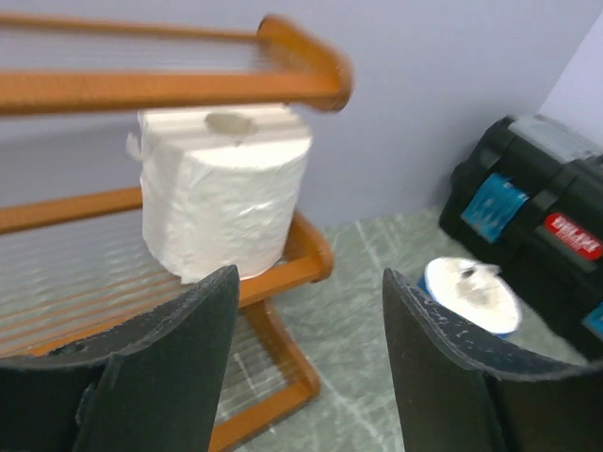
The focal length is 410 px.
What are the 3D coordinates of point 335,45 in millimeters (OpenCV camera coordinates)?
(37, -192, 431)

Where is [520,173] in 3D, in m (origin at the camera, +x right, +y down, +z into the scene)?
(0.313, -0.075, 0.560)

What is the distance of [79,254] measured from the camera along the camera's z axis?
0.46 meters

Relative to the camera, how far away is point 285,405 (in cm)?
37.6

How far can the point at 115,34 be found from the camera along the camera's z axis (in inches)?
10.00

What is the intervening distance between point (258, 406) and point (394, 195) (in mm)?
422

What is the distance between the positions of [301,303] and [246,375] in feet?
0.39

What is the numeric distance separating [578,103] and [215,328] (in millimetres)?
772

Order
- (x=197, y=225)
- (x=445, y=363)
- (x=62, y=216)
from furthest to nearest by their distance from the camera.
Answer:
(x=62, y=216) > (x=197, y=225) > (x=445, y=363)

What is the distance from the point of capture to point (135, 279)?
0.47m

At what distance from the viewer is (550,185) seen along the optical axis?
0.53m

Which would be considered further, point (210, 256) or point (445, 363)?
point (210, 256)

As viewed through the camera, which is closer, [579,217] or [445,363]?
[445,363]

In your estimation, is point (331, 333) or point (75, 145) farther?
point (331, 333)

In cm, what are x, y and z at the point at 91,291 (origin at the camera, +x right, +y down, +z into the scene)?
(-22.6, 7.1, 45.1)

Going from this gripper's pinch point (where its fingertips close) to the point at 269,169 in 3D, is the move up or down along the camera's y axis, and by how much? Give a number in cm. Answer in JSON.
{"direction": "up", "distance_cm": 5.2}

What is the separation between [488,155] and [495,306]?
26.7 cm

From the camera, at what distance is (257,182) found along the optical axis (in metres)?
0.25

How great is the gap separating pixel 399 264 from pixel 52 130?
18.17 inches

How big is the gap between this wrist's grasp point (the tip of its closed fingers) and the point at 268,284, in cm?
16.0

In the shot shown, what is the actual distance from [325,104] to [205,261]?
0.436ft

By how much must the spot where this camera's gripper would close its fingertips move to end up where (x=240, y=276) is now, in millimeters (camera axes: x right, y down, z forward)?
(-47, 18, 149)

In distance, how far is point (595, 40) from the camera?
62.3 centimetres

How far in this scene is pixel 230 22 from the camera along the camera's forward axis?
366 mm

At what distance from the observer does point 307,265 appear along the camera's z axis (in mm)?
329

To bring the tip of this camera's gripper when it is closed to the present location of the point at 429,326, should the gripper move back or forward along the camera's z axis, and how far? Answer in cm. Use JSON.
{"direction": "back", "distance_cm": 6.1}

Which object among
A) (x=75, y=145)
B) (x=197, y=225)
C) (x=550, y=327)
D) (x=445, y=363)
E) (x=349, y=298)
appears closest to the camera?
(x=445, y=363)
